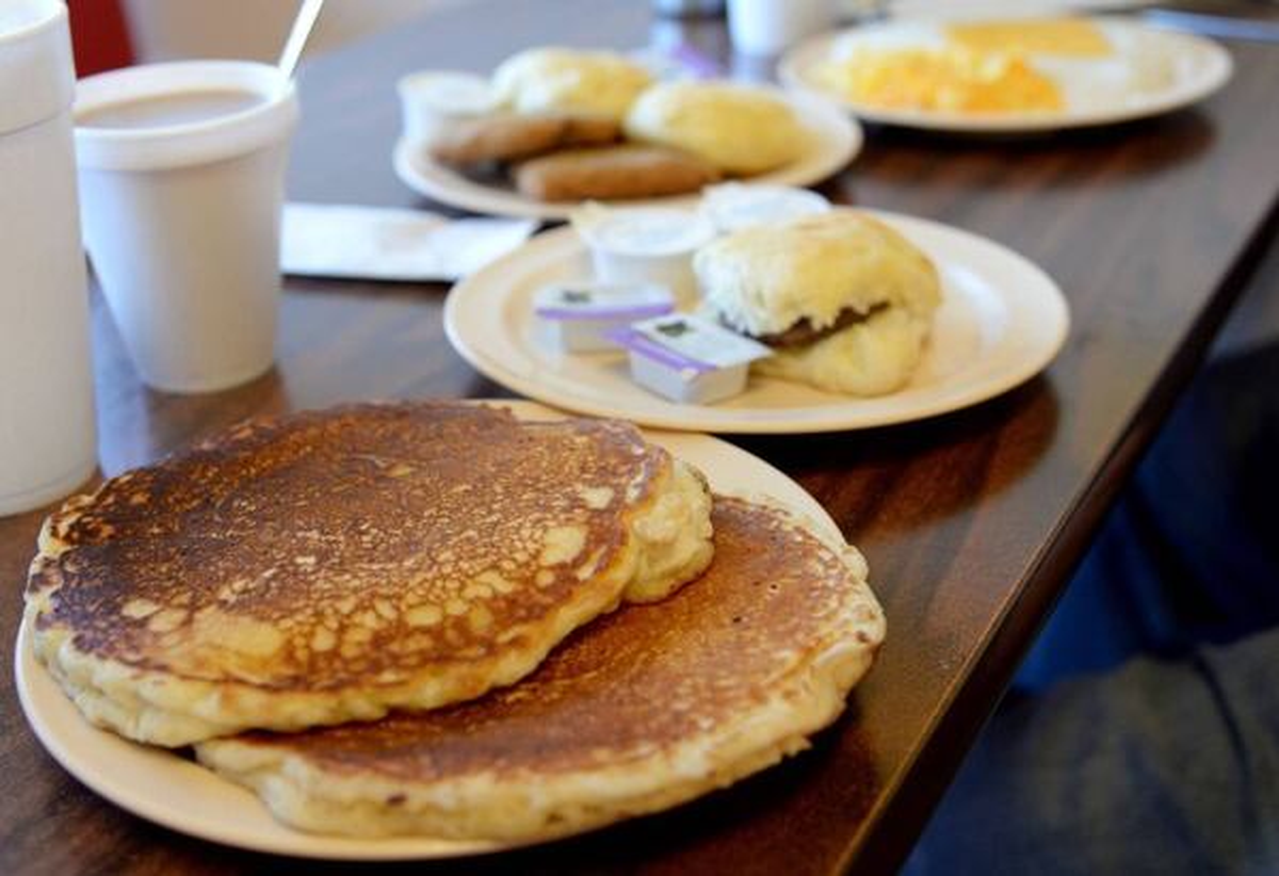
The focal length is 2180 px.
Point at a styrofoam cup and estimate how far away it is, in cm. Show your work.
Pixel: (190, 220)
Endpoints: (177, 62), (199, 391)
Apparent size = sqrt((199 - 177)^2 + (391 - 62)^2) = 330 px
True size ≈ 12.0 cm
Depth = focal length * true size / apparent size = 2180 * 12.0 / 330 = 79.3 cm
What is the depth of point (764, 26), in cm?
131.8
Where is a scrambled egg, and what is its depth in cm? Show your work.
Pixel: (943, 82)
Endpoints: (817, 73), (1060, 90)
Apparent size = sqrt((1060 - 817)^2 + (90 - 73)^2) = 244 px
True size ≈ 12.8 cm
Depth = focal length * true size / apparent size = 2180 * 12.8 / 244 = 114.4 cm
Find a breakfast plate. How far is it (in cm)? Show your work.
Pixel: (233, 804)
Endpoints: (111, 798), (796, 484)
Apparent size = sqrt((796 - 111)^2 + (798 - 484)^2) = 754 px
True size ≈ 20.6 cm
Depth = focal length * true size / apparent size = 2180 * 20.6 / 754 = 59.6 cm
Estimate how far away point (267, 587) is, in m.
0.624
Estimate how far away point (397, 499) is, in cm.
66.4
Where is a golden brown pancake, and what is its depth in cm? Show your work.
Pixel: (354, 563)
Endpoints: (35, 627), (706, 499)
Apparent size = sqrt((706 - 35)^2 + (627 - 499)^2) = 683 px
True size ≈ 19.9 cm
Depth = focal length * true size / apparent size = 2180 * 19.9 / 683 = 63.5 cm
